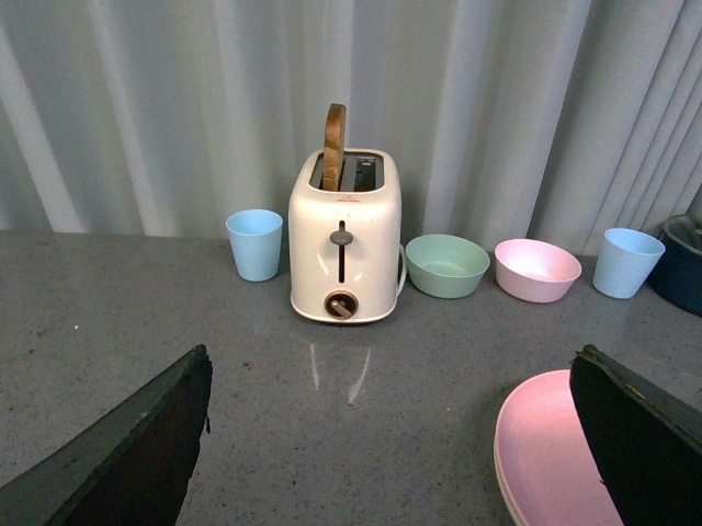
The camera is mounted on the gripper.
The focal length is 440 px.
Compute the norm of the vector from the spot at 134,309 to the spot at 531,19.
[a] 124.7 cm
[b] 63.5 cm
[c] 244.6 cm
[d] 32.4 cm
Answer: b
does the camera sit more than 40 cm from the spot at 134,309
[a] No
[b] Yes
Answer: b
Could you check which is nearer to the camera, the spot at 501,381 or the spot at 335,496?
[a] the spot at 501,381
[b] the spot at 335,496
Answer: b
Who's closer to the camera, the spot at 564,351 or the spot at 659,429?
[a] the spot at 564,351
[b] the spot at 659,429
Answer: b
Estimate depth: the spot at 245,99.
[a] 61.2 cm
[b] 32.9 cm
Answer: a
